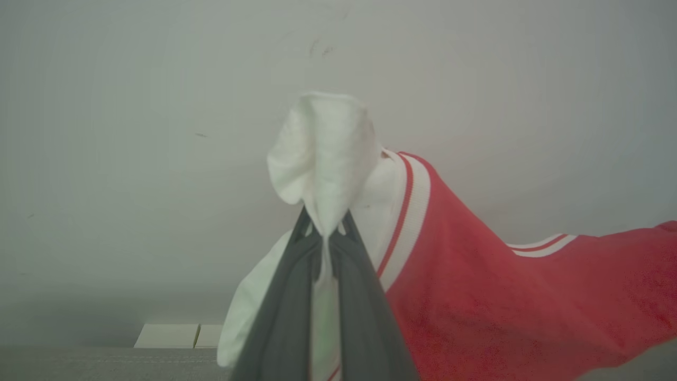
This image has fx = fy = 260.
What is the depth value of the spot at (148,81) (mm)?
About 249 mm

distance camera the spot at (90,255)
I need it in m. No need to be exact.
About 0.35 m

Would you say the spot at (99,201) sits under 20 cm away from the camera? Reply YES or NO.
NO

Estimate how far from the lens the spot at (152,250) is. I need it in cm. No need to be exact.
About 35 cm

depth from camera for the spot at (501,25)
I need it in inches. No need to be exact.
About 9 in

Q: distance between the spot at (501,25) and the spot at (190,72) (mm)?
About 301 mm

